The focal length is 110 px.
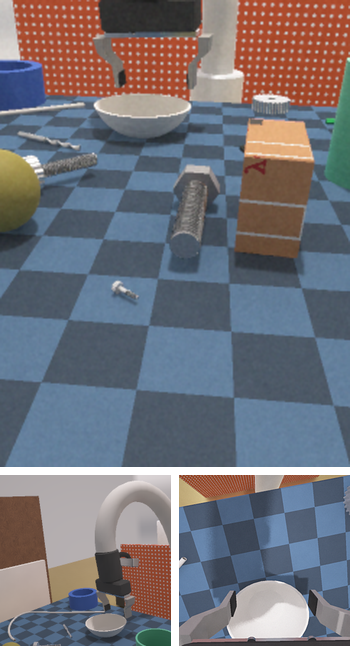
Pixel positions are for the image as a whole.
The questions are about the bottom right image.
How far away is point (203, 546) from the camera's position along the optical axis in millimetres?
151

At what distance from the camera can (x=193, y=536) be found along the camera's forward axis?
0.148 m

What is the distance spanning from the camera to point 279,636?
0.167m

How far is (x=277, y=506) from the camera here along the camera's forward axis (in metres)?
0.148

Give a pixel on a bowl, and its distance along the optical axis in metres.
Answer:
(269, 612), 0.174 metres

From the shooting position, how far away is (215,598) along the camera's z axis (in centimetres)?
16.8

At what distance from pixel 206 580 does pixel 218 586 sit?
0.018 meters

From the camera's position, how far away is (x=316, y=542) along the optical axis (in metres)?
0.162

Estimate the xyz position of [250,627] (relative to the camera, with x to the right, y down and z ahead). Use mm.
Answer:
(-21, 103, 169)

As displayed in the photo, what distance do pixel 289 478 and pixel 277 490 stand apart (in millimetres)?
930

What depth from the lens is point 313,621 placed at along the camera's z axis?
18.9 centimetres

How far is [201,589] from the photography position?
16.3 centimetres

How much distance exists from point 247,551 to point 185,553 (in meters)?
0.084

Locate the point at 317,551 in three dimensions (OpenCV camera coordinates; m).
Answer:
(0.078, -0.014, 0.164)
